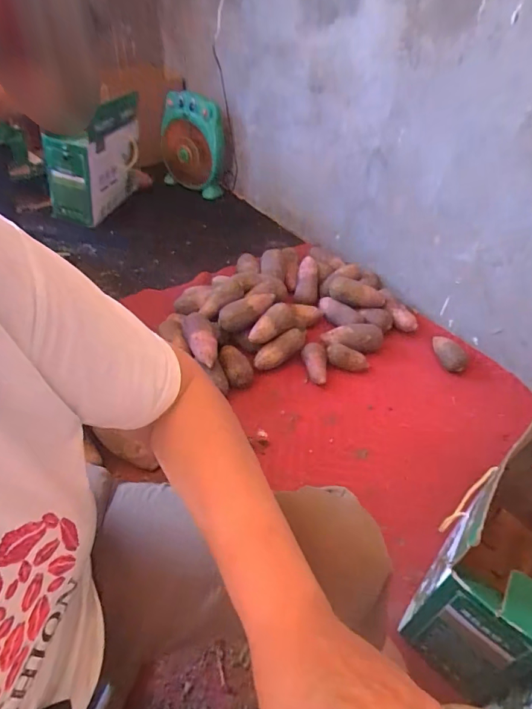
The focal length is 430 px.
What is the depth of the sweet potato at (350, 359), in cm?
116.5
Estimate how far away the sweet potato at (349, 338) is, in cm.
121.1
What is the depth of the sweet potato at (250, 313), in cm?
114.2
